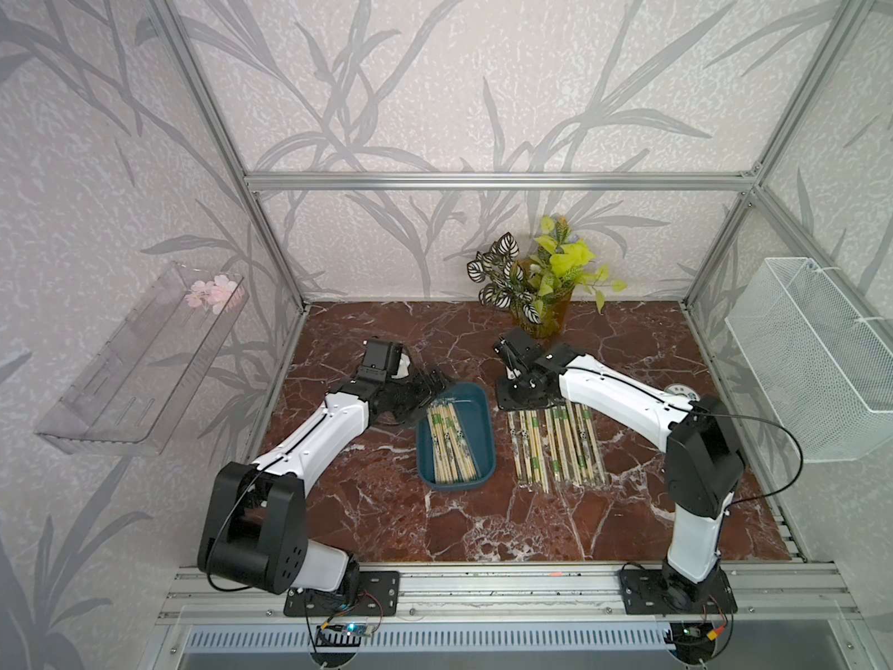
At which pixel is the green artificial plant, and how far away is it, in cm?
(556, 263), 97.9 cm
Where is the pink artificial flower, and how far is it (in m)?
(214, 295), 0.777 m
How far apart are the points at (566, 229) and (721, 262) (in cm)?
46.1
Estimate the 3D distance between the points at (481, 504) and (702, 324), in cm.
85.3
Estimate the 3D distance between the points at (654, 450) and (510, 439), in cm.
32.6
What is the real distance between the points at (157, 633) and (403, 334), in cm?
76.7
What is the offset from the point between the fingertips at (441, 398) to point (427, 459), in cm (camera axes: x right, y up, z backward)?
-3.4, -14.0, -3.9
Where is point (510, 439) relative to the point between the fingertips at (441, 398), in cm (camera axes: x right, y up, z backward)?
15.3, -10.4, -7.0
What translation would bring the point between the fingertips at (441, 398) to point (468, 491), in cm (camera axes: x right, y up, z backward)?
5.7, -19.8, -0.2
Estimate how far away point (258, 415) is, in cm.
104.1
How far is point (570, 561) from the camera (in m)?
0.793
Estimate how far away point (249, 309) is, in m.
1.025
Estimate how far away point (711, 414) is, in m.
0.498
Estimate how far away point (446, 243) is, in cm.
112.3
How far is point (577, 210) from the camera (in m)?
1.051
